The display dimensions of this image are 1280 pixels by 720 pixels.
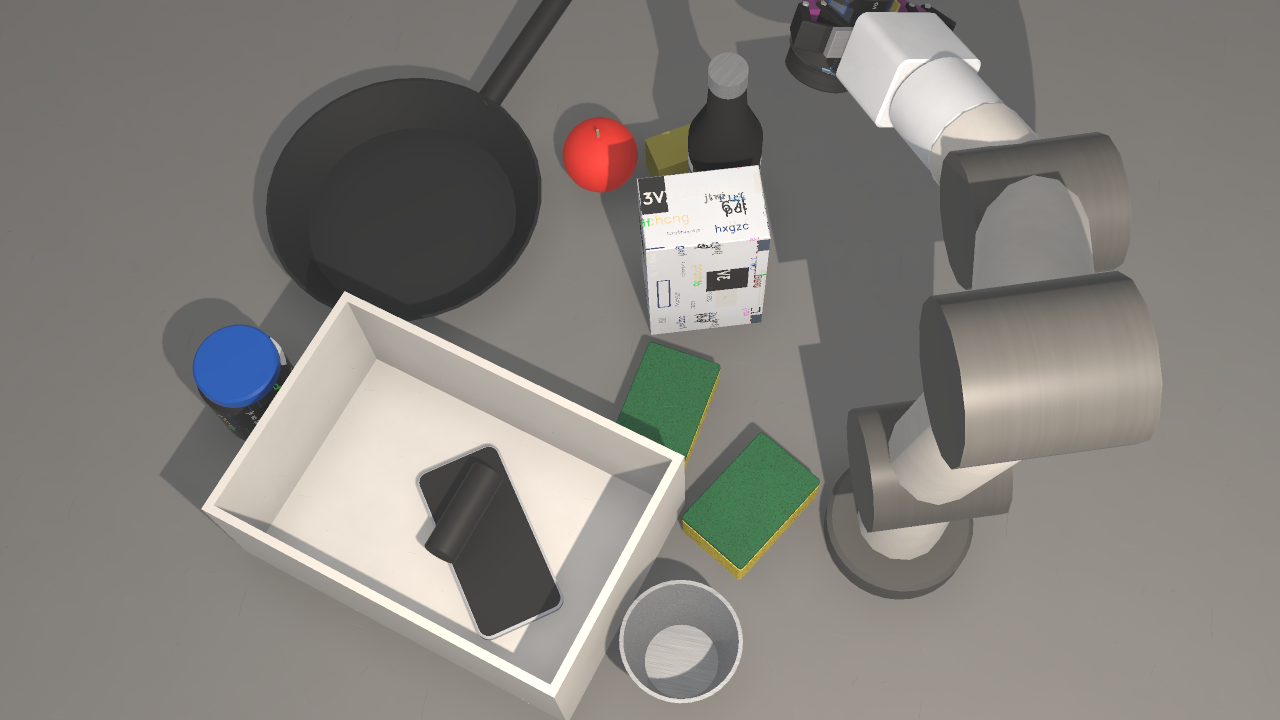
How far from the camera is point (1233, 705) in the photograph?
112.0cm

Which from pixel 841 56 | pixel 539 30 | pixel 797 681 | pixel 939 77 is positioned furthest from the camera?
pixel 539 30

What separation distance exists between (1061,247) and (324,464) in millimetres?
666

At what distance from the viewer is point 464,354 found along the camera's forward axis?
112.2 centimetres

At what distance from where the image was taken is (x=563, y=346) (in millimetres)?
1253

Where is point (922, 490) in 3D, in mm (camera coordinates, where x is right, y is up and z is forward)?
(184, -85, 950)

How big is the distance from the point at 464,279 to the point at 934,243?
413 mm

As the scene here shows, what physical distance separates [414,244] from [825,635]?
491mm

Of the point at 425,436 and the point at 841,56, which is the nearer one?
the point at 841,56

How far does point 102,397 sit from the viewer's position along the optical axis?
124.9cm

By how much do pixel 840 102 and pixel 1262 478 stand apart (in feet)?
1.599

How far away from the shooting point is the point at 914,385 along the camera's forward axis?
48.39 inches

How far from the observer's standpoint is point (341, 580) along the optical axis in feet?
3.468

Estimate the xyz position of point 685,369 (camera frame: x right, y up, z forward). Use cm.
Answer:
(3.8, -0.8, 121.1)

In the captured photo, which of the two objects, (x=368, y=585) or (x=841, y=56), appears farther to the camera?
(x=368, y=585)

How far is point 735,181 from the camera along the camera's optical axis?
3.699 feet

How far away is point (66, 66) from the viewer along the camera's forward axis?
138.0cm

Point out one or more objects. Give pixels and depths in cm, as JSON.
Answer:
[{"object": "pan", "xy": [411, 189], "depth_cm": 131.2}, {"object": "phone", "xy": [495, 550], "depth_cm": 117.4}]
